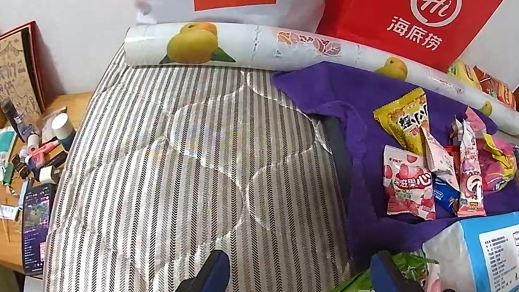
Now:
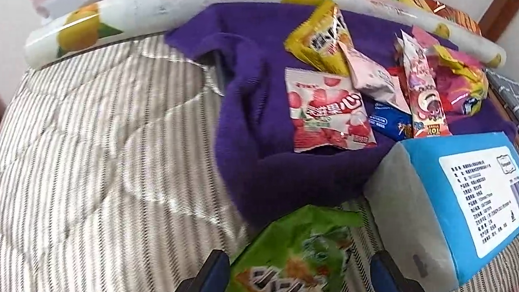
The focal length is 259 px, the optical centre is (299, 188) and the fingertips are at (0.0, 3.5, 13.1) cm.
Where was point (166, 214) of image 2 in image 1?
[293, 247]
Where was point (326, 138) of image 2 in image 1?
[407, 206]
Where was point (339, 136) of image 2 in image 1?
[414, 205]
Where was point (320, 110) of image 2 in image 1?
[402, 182]
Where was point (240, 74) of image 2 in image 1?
[351, 141]
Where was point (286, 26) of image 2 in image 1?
[377, 97]
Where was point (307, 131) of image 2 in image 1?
[397, 200]
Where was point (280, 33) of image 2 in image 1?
[372, 103]
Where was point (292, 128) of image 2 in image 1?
[384, 194]
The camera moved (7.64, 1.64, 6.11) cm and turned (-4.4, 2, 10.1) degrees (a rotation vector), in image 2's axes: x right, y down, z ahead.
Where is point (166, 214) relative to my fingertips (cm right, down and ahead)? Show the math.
Match in image 1: (293, 247)
Lens distortion: too large to triangulate
Depth by eye: about 14.2 cm
Right of the camera: about -8.1 cm
Down from the camera: about 1.6 cm
From the fingertips = (right, down, depth) - fingertips = (-8.1, 1.6, 14.2) - (0.0, 3.5, 13.1) = (-8.1, -1.9, 1.1) cm
Between the fingers? no
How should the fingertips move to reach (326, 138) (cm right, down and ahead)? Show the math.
Match in image 1: (407, 206)
Lens distortion: too large to triangulate
Depth by eye: about 17.5 cm
Right of the camera = (x - centre x) * depth / focal length = (326 - 299) * 17.5 / 259 = 1.8 cm
Down from the camera = (y - centre y) * depth / focal length = (138 - 188) * 17.5 / 259 = -3.4 cm
From the fingertips = (right, down, depth) - fingertips = (1.8, -3.4, 17.5) - (0.0, 3.5, 13.1) = (1.8, -6.9, 4.4) cm
Between the fingers? no
